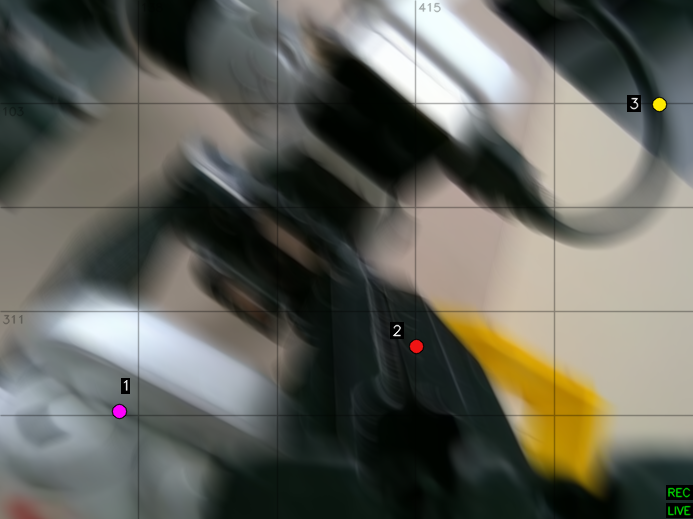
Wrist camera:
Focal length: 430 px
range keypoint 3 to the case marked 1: 17.8 cm
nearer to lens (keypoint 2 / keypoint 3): keypoint 2
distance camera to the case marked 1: 7.6 cm
